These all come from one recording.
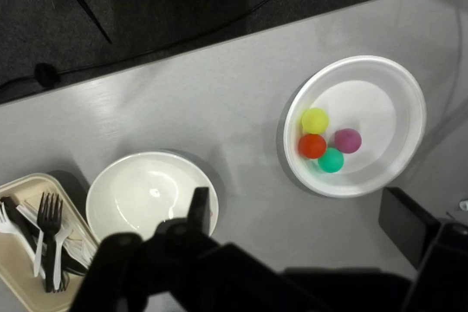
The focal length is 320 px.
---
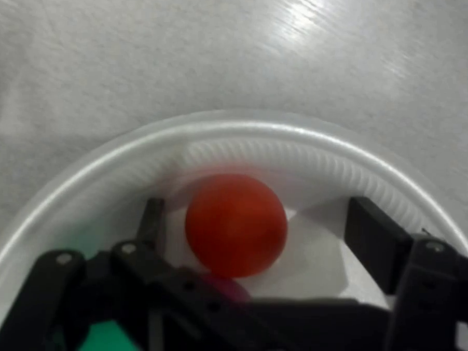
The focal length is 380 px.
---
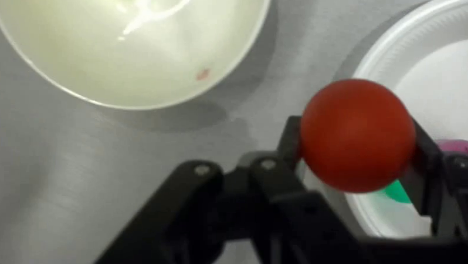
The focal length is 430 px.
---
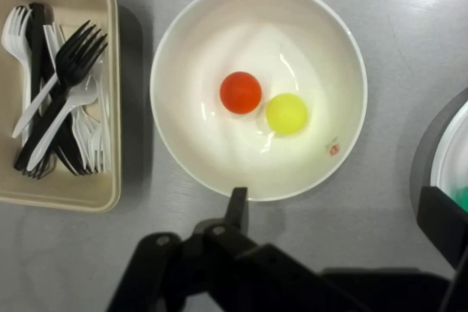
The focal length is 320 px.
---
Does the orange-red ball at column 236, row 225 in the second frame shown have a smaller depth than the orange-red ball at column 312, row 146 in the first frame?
yes

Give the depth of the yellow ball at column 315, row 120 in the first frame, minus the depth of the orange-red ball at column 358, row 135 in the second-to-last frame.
0.322 m

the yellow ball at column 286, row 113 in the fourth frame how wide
0.039 m

